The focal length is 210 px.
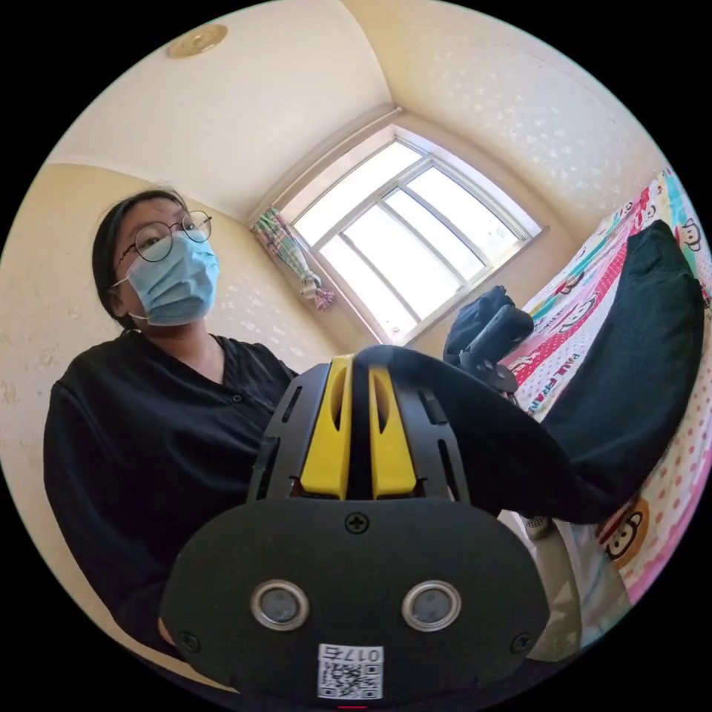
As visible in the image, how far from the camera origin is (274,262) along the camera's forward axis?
79.70 inches

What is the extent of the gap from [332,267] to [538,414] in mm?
2180

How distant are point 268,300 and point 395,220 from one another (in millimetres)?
1510

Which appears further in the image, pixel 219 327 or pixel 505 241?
pixel 505 241

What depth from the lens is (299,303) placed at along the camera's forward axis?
1.878 metres

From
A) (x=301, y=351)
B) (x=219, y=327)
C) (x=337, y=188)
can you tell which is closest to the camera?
(x=219, y=327)

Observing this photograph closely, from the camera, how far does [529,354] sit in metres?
0.504

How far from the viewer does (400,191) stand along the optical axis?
1.788 m

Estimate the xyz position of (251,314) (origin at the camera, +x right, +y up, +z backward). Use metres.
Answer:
(-0.656, 0.304, -1.203)

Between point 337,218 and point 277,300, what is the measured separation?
1298 mm

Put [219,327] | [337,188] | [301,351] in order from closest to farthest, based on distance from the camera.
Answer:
[219,327], [301,351], [337,188]

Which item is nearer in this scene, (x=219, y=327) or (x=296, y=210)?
(x=219, y=327)

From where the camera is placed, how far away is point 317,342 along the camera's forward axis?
5.494 ft

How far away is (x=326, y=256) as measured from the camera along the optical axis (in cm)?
211.4

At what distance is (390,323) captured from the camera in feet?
6.343

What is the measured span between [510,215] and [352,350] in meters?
2.128

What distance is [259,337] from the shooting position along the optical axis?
44.68 inches

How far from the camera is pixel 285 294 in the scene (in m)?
1.775

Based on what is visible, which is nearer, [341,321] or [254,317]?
[254,317]

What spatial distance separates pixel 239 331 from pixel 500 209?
8.319 feet

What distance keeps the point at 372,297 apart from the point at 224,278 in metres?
1.332

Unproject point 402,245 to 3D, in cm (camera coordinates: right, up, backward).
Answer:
(47.5, 115.9, -184.3)

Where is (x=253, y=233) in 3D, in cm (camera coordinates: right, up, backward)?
(-125.3, 160.0, -210.0)
